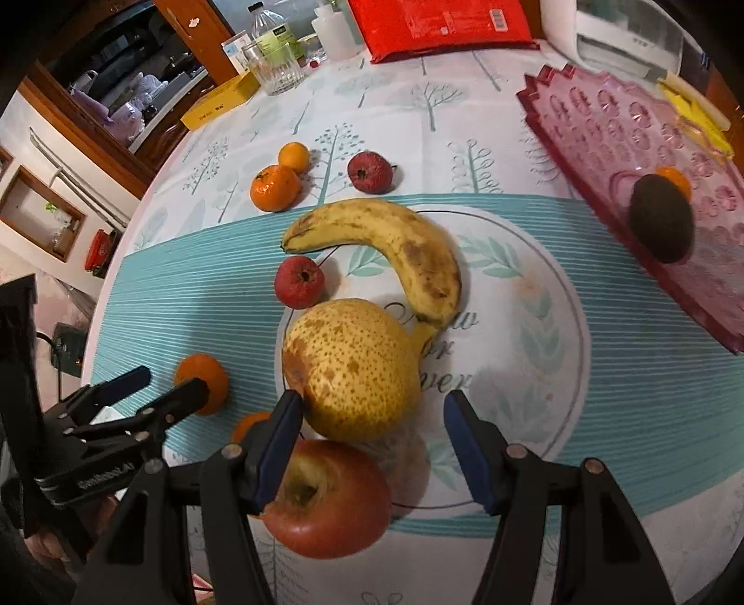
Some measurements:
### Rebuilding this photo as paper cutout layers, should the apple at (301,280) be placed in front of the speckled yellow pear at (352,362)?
No.

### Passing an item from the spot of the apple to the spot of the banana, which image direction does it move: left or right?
Right.

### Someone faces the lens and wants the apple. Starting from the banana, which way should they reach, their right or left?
Right.

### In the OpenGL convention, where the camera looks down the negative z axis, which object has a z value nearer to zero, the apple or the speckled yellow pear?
The speckled yellow pear.

